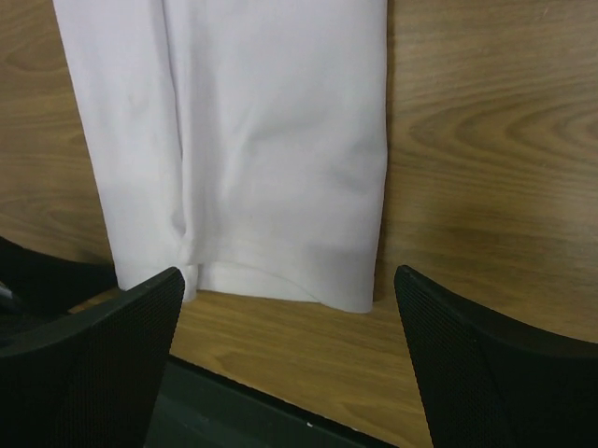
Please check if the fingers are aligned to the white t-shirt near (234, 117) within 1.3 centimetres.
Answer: nope
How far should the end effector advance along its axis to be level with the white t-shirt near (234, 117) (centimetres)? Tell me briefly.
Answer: Approx. 10.3 centimetres.
